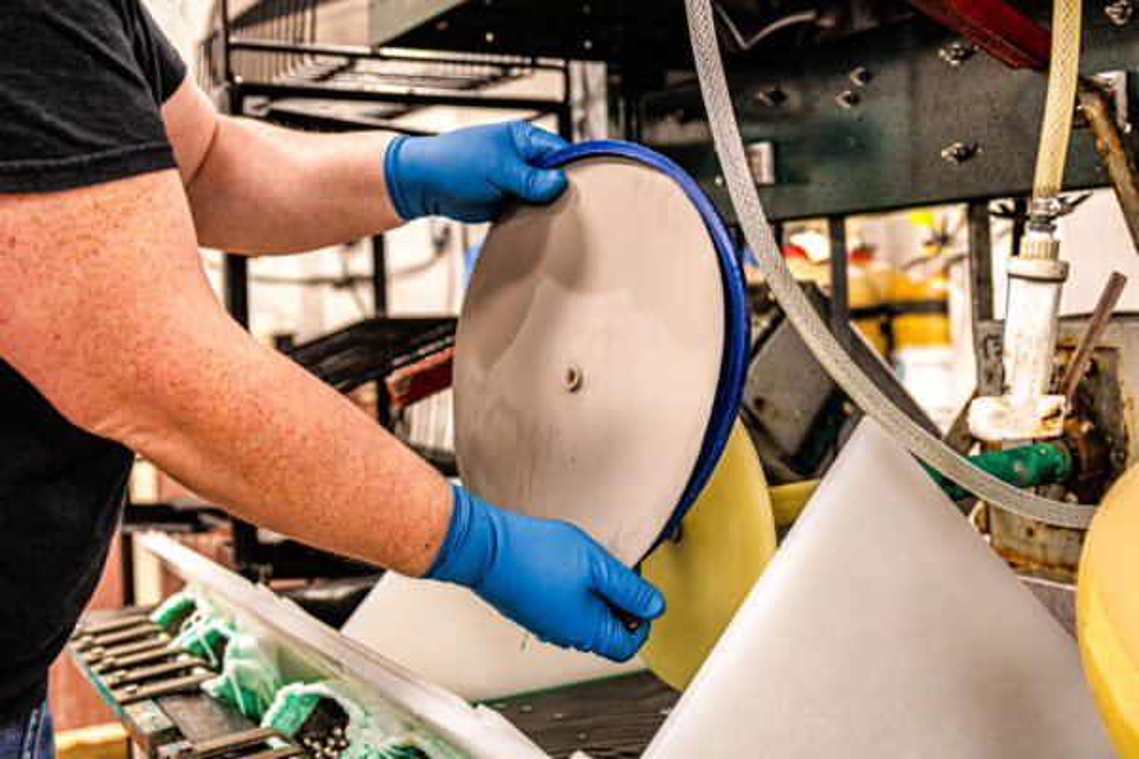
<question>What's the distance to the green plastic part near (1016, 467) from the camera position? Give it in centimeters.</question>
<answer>151.5 centimeters.</answer>
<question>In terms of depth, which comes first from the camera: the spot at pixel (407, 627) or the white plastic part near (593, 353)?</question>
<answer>The white plastic part near (593, 353).</answer>
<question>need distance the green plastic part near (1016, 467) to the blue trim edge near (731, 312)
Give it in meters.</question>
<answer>0.383 meters.</answer>
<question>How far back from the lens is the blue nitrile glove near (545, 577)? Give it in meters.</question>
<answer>1.327 meters.</answer>
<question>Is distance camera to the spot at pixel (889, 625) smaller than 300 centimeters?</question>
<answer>Yes.</answer>
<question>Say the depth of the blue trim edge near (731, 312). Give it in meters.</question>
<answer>1.310 meters.</answer>
